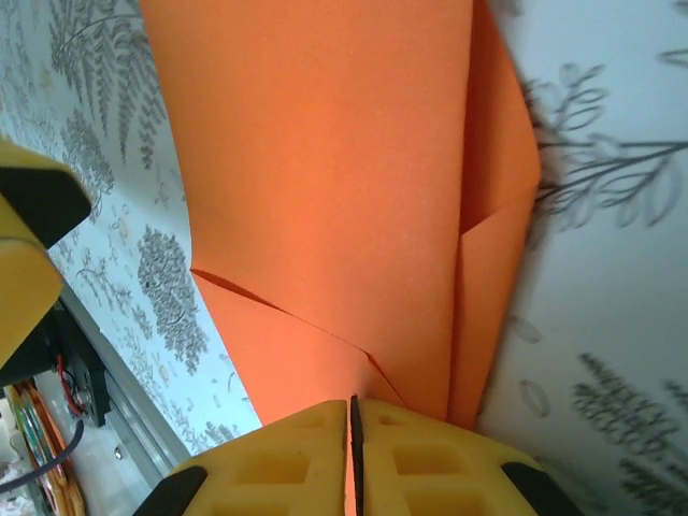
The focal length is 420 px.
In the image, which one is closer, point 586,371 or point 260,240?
point 586,371

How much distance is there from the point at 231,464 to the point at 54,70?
0.728 feet

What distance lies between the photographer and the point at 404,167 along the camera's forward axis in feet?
0.229

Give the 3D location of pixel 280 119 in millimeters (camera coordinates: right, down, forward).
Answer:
(-14, -29, 88)

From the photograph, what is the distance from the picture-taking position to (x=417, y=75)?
6.3 centimetres

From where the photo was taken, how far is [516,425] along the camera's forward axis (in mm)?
73

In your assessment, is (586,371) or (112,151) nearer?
(586,371)

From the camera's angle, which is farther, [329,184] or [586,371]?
[329,184]

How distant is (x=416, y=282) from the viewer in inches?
2.93

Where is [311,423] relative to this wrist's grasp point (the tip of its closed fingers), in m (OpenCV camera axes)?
(-0.008, -0.005, -0.015)

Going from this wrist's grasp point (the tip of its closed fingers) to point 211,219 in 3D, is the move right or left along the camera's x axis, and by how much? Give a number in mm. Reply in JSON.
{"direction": "left", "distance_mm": 41}

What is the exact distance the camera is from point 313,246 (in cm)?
9.2

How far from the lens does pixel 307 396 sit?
11.1 centimetres

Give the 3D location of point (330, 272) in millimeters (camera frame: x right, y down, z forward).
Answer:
(-4, 3, 90)

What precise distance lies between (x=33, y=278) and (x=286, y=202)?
0.058m

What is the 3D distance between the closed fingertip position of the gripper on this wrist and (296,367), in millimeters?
24

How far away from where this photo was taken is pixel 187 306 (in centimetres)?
16.1

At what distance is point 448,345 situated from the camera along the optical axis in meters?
0.074

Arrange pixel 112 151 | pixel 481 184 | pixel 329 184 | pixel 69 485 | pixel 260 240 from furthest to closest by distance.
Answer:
1. pixel 69 485
2. pixel 112 151
3. pixel 260 240
4. pixel 329 184
5. pixel 481 184

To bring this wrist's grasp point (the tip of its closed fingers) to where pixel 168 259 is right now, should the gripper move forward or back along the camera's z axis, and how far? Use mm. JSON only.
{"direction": "forward", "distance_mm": 69}

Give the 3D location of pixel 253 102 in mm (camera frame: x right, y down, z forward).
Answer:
(-21, -34, 93)

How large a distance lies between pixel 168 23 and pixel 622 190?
0.112 m

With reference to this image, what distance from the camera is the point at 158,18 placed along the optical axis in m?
0.112

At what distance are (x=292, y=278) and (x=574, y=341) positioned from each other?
6.1cm

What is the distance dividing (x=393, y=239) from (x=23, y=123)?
31.3 cm

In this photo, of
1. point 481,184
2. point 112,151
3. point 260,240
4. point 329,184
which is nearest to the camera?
point 481,184
